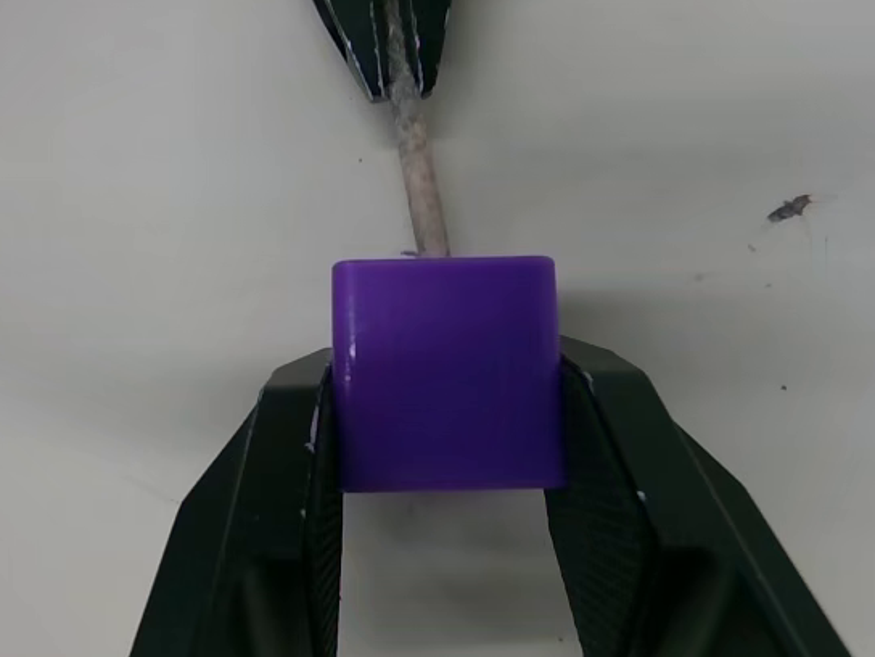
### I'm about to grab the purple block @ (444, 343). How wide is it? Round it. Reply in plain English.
The physical width of the purple block @ (444, 343) comes out to 3 centimeters.

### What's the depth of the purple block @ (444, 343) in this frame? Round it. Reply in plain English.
The purple block @ (444, 343) sits 8 centimeters from the camera.

